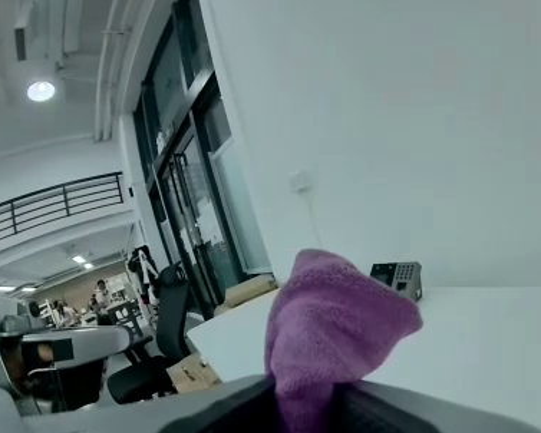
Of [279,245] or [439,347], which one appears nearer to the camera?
[439,347]

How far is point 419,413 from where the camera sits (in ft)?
0.138

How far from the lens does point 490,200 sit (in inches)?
12.72

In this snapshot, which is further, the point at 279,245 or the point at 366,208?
the point at 279,245

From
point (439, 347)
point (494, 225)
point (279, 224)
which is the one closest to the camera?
point (439, 347)

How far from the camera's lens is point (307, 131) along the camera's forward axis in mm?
651

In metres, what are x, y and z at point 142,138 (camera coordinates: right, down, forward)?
(-1.596, -1.034, 2.627)

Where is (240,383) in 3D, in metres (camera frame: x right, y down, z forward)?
(-0.015, 0.070, 0.074)

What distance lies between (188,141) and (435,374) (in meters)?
2.156

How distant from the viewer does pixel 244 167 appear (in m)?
0.898

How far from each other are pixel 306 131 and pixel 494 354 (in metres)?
0.695

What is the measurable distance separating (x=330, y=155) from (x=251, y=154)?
1.151 ft

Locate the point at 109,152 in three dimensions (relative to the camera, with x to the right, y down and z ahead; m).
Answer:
(-2.441, -1.076, 3.059)

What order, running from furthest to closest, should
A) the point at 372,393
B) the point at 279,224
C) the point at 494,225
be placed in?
the point at 279,224
the point at 494,225
the point at 372,393

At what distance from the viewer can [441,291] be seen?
0.423m

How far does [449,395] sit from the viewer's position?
0.524 feet

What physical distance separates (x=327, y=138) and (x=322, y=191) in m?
0.152

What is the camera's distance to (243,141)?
2.882 feet

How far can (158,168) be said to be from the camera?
2.361 m

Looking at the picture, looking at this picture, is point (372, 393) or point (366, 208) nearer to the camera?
point (372, 393)

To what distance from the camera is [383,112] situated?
47.8 cm

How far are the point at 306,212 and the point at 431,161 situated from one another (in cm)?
39.1
